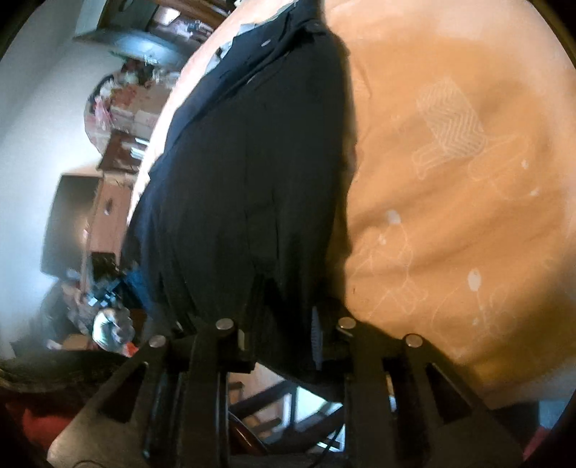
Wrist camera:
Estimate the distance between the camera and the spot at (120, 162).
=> Close to 160.5cm.
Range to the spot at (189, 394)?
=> It's 4.2cm away.
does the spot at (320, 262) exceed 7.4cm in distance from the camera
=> Yes.
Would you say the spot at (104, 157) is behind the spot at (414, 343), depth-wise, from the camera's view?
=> Yes.
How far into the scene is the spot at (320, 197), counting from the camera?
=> 10.4cm from the camera.
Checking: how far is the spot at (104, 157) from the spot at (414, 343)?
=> roughly 238.6cm
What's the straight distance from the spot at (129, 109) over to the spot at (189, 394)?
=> Approximately 225.7cm.
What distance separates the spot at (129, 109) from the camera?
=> 140.9cm, roughly.
